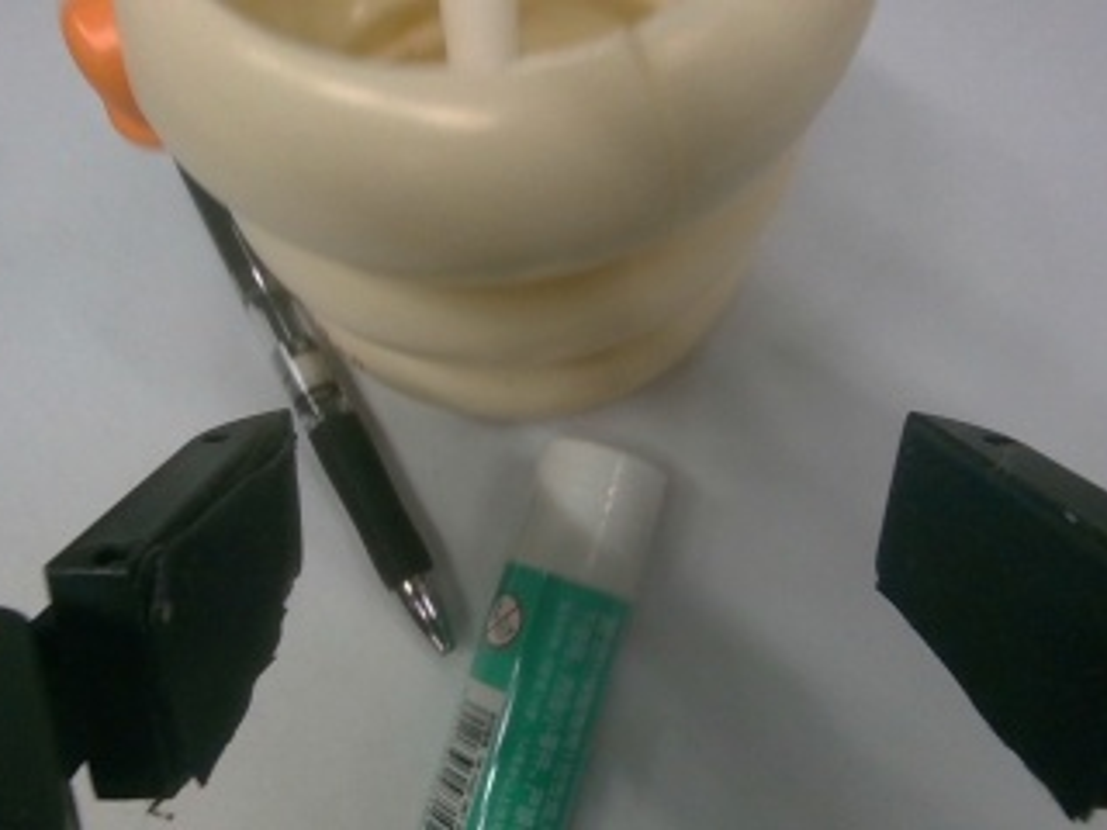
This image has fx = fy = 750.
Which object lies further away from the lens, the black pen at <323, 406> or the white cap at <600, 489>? Farther: the black pen
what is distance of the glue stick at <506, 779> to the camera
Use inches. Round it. The depth is 5 inches.
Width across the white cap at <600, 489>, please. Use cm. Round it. Looks like 2 centimeters.
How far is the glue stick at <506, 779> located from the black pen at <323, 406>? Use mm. About 83 millimeters apart.
